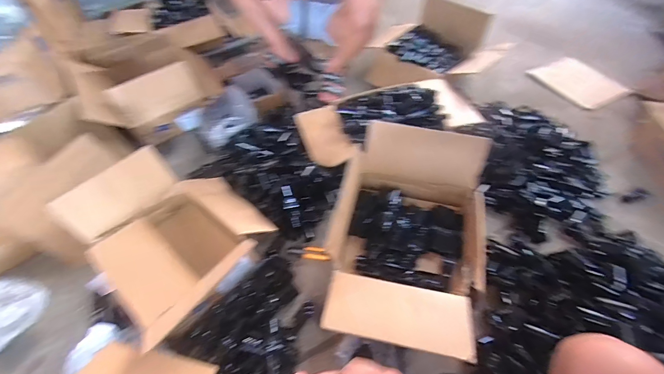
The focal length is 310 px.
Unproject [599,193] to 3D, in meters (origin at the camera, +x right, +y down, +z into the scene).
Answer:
(0.829, 0.019, 0.964)

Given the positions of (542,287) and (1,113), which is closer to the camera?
(542,287)

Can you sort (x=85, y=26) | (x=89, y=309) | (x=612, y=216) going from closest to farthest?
(x=89, y=309), (x=612, y=216), (x=85, y=26)

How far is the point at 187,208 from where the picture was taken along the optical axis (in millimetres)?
953

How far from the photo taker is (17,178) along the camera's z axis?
80.9cm

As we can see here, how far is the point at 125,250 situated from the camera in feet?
2.563

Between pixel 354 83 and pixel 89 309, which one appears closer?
pixel 89 309

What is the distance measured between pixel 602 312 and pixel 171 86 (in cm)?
137.1

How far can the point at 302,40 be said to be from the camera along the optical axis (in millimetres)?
1448

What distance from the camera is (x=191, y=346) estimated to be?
27.39 inches

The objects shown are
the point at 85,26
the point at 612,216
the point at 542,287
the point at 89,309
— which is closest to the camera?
the point at 542,287

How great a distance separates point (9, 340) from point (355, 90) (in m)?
1.377

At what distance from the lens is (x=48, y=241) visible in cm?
86.4

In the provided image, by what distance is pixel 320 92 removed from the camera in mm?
1301

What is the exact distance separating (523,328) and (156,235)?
35.34 inches

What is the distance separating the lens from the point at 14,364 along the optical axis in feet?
2.437

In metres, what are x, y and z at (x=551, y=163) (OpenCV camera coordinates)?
(0.690, -0.074, 0.977)

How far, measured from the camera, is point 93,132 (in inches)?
41.30

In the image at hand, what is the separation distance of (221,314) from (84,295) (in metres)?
0.401

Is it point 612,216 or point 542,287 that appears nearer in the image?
point 542,287

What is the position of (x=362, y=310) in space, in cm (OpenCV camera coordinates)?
(6.5, 25.9, 65.2)

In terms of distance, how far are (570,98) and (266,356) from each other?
1.456 meters

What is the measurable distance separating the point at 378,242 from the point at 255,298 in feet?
1.120
